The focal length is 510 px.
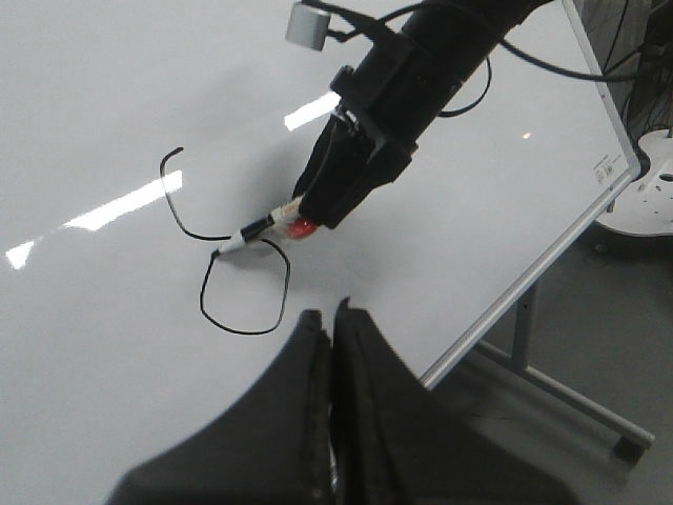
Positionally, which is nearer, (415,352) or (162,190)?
(162,190)

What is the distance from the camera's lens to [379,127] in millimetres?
313

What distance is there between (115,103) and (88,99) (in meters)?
0.017

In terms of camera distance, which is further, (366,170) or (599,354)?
(599,354)

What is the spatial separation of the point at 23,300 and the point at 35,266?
0.073 ft

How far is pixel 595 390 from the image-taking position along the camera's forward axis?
4.545 feet

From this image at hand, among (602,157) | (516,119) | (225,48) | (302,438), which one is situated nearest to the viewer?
(302,438)

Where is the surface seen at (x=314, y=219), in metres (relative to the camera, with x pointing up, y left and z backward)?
(0.007, 0.016, -0.376)

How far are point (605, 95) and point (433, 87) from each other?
0.543 meters

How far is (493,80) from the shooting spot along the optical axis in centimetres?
60.3

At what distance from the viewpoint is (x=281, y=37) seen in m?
0.459

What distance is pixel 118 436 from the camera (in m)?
0.353

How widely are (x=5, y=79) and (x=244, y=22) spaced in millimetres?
188

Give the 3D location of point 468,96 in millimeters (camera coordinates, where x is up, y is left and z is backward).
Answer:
(149, -147, -579)

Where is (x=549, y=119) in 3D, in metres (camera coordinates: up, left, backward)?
(0.139, -0.268, -0.656)

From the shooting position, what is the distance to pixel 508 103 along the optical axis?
0.612 metres

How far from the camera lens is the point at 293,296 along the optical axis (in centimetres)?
43.7

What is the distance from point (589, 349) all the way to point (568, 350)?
0.191 ft

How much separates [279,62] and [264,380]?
0.405m

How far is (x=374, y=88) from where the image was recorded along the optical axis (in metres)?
0.326

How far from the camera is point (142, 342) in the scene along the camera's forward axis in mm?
369

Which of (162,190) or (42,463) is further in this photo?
(162,190)

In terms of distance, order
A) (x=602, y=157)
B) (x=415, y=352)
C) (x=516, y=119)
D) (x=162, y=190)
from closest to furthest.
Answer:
1. (x=162, y=190)
2. (x=415, y=352)
3. (x=516, y=119)
4. (x=602, y=157)
